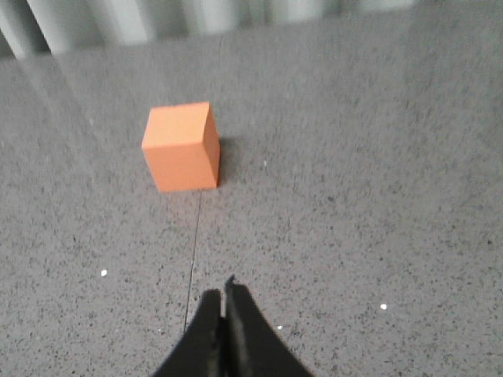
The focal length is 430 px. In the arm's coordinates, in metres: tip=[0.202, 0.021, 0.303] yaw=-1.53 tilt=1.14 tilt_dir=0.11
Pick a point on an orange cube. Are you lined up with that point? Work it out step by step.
Orange cube: pixel (181, 146)
Spot straight below the gripper: below the picture
Error right in the picture: about -0.059 m
Error up in the picture: about 0.251 m
Picture right, in the arm's axes = (cos(yaw), sin(yaw)) = (cos(-1.53), sin(-1.53)) = (0.041, -0.999)
Picture up, in the arm's axes = (-sin(yaw), cos(yaw)) = (0.999, 0.041)
Move = error right * picture right + error up * picture up = -0.059 * (0.041, -0.999) + 0.251 * (0.999, 0.041) = (0.248, 0.069) m
Target = tip + move = (0.202, 0.021) + (0.248, 0.069) = (0.450, 0.090) m
Distance to move = sqrt(0.248^2 + 0.069^2) = 0.257 m
Lined up (within 0.02 m)? 0.257 >= 0.02, so no
